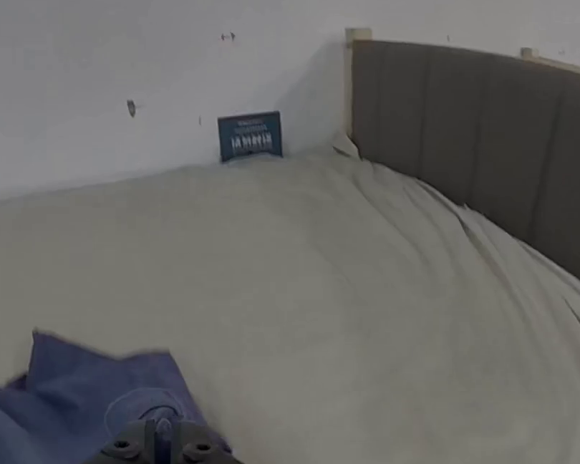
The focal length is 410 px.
> Tell me how far into the scene point (321, 208) sits, measured from the camera. A rough figure will do. Say it as you would aloud.
Seven hundred fifty-three millimetres
> What depth would a depth sensor at the camera report for point (92, 2)? A rough figure will do. Say it as you would aloud.
Eight hundred eight millimetres
> is point (487, 336) nearer to camera compared to point (343, 82)
(yes/no)
Yes
